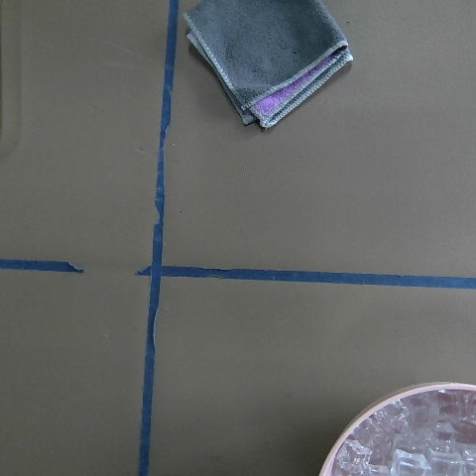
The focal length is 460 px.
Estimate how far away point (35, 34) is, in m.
0.47
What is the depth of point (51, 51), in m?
0.47
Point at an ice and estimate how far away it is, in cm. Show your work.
Position in the image: (404, 460)
Edges: (393, 462), (427, 462)
Span in the image = 427 − 393 = 34 px
Physical span ≈ 2.6 cm
Depth = focal length × physical span ÷ span in the image = 460 × 2.6 ÷ 34 = 35.2 cm
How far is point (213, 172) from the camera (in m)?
0.44
